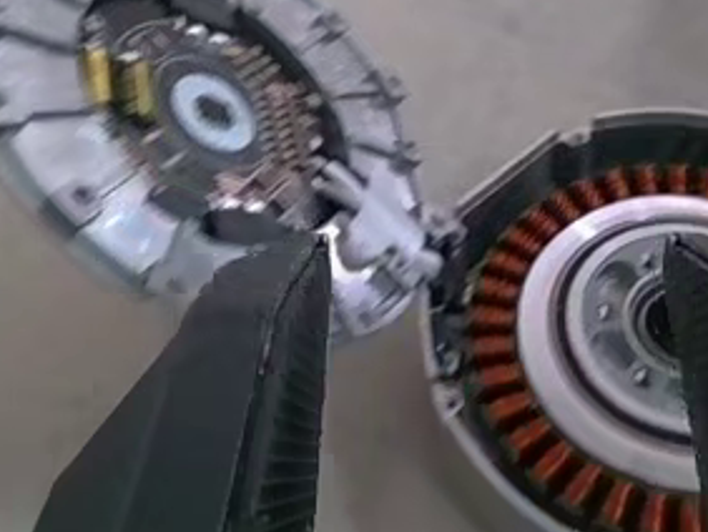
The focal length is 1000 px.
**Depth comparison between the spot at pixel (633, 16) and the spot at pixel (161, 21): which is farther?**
The spot at pixel (633, 16)

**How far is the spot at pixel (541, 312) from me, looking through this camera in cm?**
Approximately 17.8 cm

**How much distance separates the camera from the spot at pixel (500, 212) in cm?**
Approximately 19.1 cm

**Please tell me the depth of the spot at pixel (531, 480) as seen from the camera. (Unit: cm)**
Approximately 16.7 cm

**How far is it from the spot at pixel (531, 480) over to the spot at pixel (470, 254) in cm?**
Approximately 4.4 cm

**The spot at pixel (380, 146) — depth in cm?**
Approximately 17.3 cm

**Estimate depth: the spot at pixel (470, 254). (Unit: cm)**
Approximately 18.9 cm

